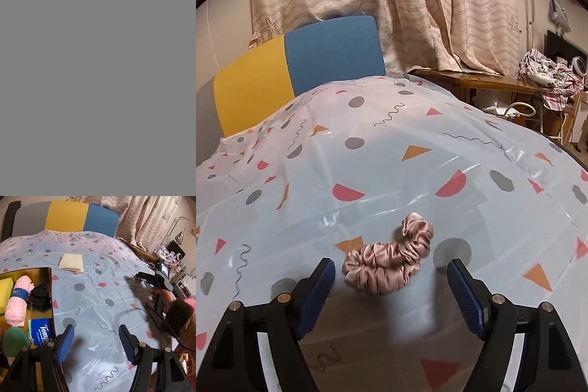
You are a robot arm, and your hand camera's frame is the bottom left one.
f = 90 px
Tell me if the spot at pixel (x=76, y=352) is farther away than the blue Tempo tissue pack at (x=41, y=331). Yes or no?
Yes.
Where along the depth axis is the rolled pink washcloth at (x=18, y=299), counting from the camera?
0.137 metres.
Roughly how far is the rolled pink washcloth at (x=18, y=299) from the blue Tempo tissue pack at (x=41, y=331) in the actual scene?
0.086 metres.
Given the black scrunchie at (x=40, y=295) and the gold tray at (x=49, y=271), return the one farther from the camera.
The gold tray.
For the folded cream cloth at (x=71, y=262) and the spot at pixel (x=95, y=223), which is farther from the camera?
The spot at pixel (x=95, y=223).
